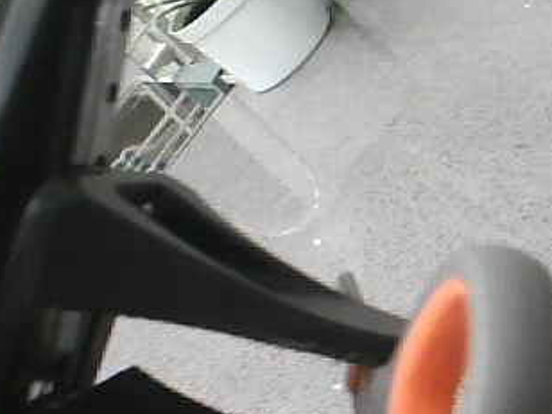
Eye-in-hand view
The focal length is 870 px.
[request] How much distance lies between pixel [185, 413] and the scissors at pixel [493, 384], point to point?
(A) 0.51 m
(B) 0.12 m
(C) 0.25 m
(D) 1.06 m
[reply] (B)
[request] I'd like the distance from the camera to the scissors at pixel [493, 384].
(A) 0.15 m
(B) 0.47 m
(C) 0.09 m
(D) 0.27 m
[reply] (C)
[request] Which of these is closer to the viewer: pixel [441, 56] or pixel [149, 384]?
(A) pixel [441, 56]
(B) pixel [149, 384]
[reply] (B)
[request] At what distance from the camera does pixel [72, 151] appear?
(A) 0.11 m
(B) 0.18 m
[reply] (B)
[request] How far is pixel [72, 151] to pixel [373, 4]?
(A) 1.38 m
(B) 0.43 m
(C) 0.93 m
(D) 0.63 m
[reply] (C)
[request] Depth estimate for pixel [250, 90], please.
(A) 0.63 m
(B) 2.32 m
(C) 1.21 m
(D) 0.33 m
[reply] (C)
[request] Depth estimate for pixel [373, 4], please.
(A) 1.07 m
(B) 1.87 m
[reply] (A)
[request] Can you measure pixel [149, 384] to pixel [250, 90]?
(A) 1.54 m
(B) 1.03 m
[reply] (B)
